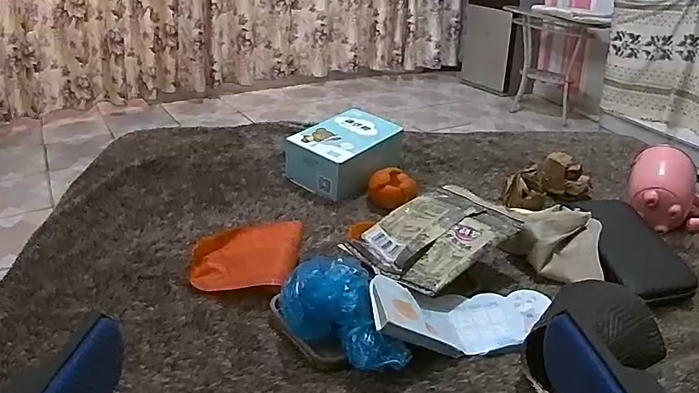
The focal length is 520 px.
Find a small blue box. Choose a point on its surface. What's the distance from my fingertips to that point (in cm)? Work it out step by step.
Where the fingertips would meet: pixel (327, 308), depth ~ 13.1 cm
Small blue box: pixel (332, 159), depth ~ 48.5 cm
Forward = object depth - fingertip depth = 48.5 - 13.1 = 35.4 cm
Right of the fingertips ~ 0.4 cm
Down from the fingertips ~ -4.8 cm
Distance = sqrt(forward**2 + right**2 + down**2) = sqrt(35.4**2 + 0.4**2 + (-4.8)**2) = 35.7 cm
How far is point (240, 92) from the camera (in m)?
2.686
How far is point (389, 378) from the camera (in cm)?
29.8
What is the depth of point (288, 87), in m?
2.803
